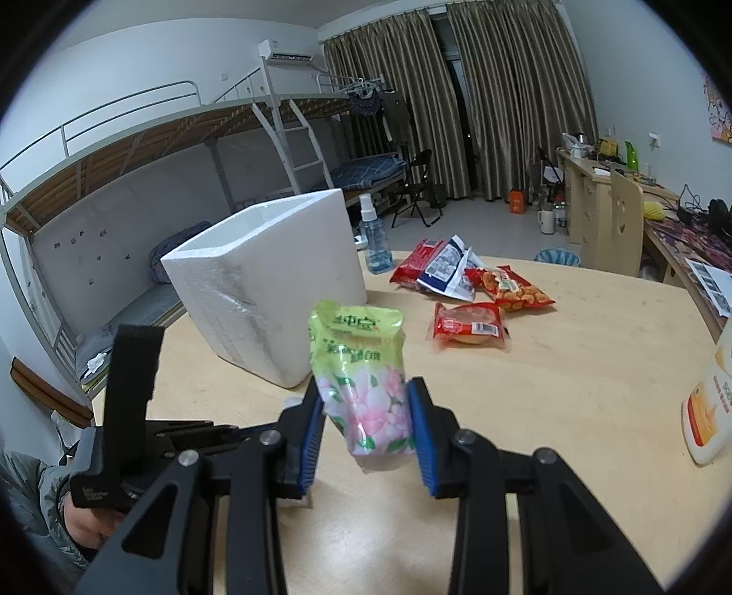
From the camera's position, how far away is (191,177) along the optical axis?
6.362 feet

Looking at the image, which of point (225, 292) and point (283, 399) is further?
point (283, 399)

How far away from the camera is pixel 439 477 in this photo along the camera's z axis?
61mm

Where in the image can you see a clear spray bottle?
[373, 235]

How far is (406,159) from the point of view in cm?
320.7

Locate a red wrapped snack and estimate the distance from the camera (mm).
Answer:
[469,327], 256 mm

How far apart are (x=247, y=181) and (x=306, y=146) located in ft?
3.24

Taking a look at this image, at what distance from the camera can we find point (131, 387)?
0.410ft

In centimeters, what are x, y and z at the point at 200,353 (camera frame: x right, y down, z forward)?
(-24.5, 6.1, 36.1)

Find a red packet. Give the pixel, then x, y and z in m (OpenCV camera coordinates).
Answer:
[419,263], at (0.071, -0.064, 0.365)

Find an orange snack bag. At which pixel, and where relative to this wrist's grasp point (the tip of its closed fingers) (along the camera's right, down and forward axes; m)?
(513, 288), offset (0.163, -0.062, 0.152)

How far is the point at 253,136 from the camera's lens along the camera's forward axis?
2354mm

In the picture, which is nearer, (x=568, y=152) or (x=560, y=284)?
(x=560, y=284)

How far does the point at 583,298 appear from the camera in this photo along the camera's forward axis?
27.6cm

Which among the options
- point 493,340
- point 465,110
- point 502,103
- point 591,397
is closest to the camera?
point 591,397

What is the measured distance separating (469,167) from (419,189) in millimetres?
976

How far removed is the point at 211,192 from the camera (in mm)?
2146

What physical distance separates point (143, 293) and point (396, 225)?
249.2cm

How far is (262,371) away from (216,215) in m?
2.54

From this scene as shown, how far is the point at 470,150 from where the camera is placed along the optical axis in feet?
9.63

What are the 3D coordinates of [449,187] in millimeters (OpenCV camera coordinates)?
(1053, -1558, 3178)
